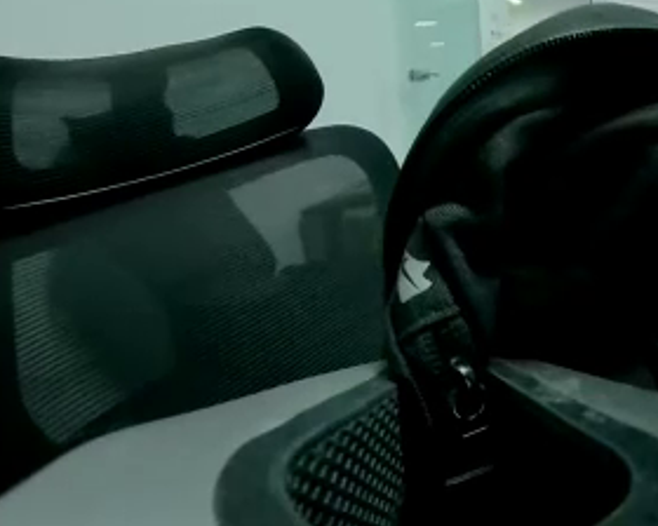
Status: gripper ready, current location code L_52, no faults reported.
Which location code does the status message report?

The reported location code is L_52.

How far off is pixel (440, 43) from whoever took this picture? Report lengths in cm. Answer in JSON.

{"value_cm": 224.6}

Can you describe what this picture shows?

A dark, green-tinted indoor view shows a black bag with a zipper close to the camera, a mesh-backed chair behind it, and a pale wall and door in the background.

Farther one, pixel (407, 99) or the headrest at (128, 120)? Answer in JSON.

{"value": "pixel (407, 99)"}

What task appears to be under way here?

Possibly handling or opening a bag

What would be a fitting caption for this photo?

A black zippered bag sits in front of a mesh office chair.

